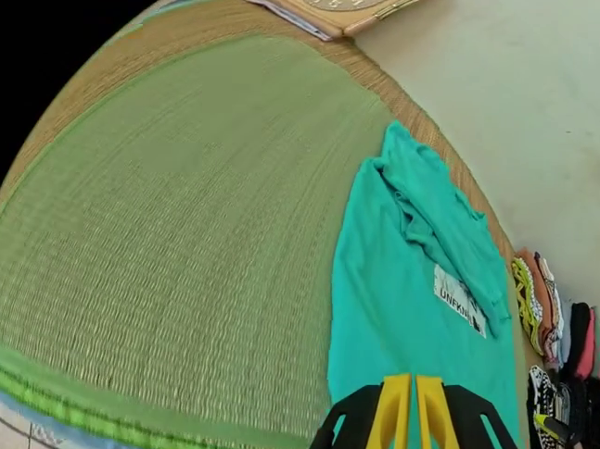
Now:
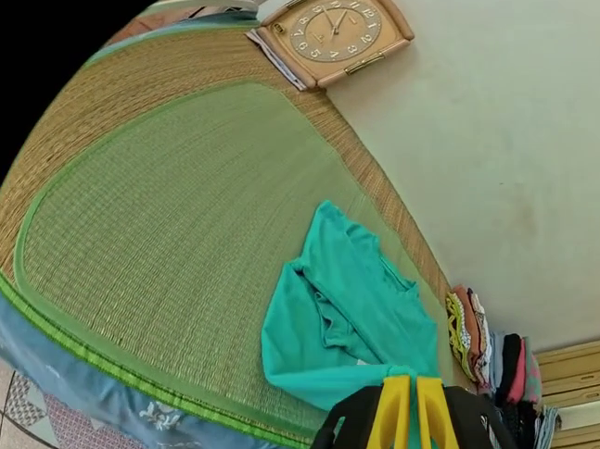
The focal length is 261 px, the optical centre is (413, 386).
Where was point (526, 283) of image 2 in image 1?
[596, 248]
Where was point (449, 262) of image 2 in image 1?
[513, 223]
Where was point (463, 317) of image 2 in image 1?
[532, 285]
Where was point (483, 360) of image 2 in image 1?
[555, 334]
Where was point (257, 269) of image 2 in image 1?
[304, 242]
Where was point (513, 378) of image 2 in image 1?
[581, 352]
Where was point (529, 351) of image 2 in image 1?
[598, 322]
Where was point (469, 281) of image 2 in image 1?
[536, 245]
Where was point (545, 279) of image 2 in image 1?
out of view
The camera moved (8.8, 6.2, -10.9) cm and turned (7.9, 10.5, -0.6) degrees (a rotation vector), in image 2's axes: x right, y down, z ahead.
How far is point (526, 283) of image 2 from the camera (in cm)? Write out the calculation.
Same point in image 1: (596, 248)
Lens distortion: too large to triangulate
Estimated depth ≈ 155.6 cm
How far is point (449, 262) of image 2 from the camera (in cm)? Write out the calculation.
Same point in image 1: (513, 223)
Lens distortion: too large to triangulate
Estimated depth ≈ 145.3 cm
